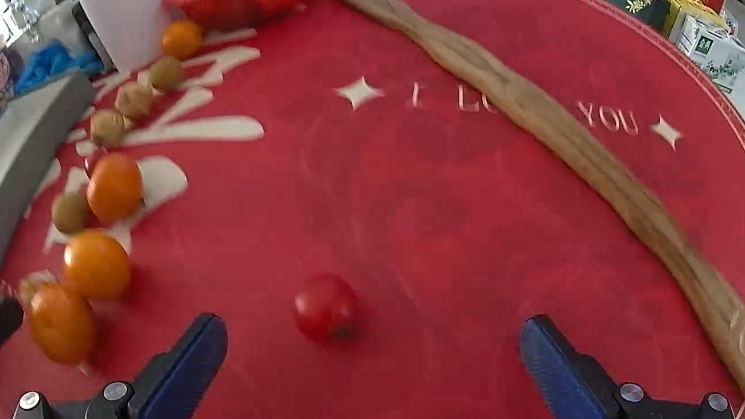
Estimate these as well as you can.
Which way in the image, up or down, should the robot move the small tan round fruit near x=166, y=74 to put it at the red tomato near x=328, y=314? Return JSON.
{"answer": "down"}
which direction does the small tan round fruit near x=166, y=74 need to be dragged to reach the red tomato near x=328, y=314, right or left? Return JSON.
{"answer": "right"}
Is a finger opening of 5.1cm too small for the red tomato near x=328, y=314? Return JSON.
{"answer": false}
hey, quick one: if someone slid the small tan round fruit near x=166, y=74 over to the red tomato near x=328, y=314, would it be getting closer to the camera or farther from it? Return JSON.
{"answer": "closer"}
